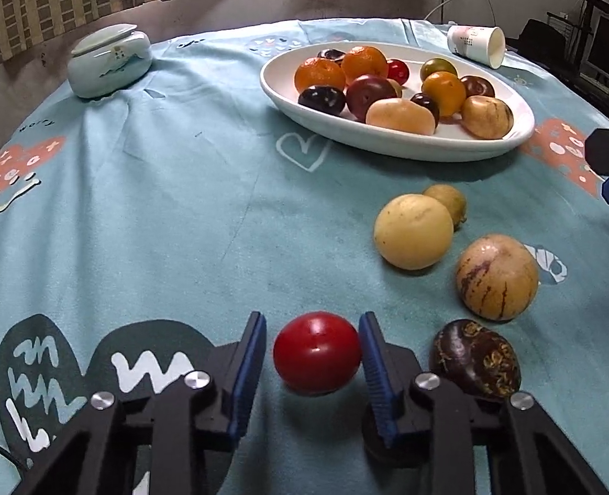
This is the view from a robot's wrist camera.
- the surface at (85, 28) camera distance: 70.4 centimeters
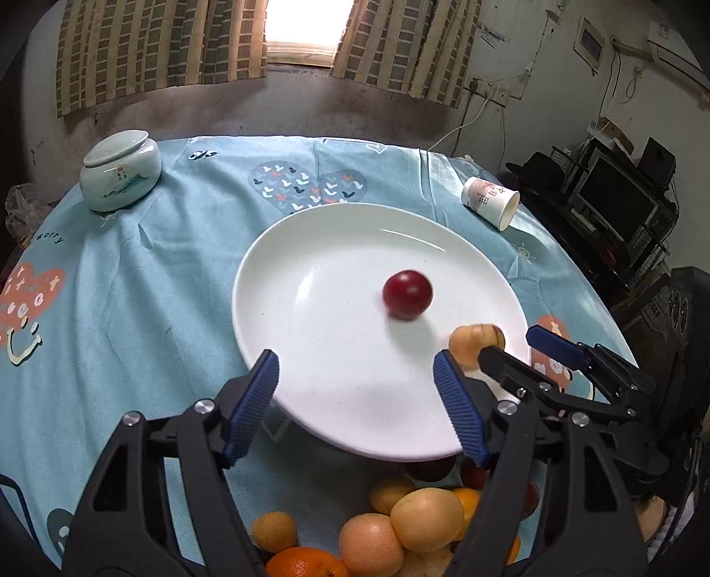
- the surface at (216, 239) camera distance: 25.4 centimeters
